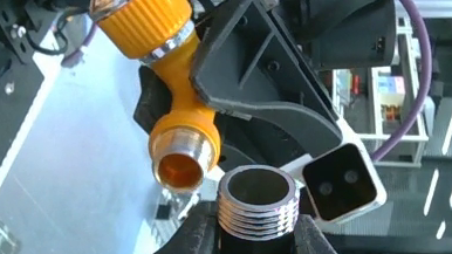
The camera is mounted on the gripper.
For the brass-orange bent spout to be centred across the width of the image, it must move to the right.
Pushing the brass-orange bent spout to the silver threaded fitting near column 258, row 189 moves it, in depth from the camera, closer
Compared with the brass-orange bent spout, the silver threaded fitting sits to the right in the photo.
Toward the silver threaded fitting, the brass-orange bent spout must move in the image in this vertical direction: down.
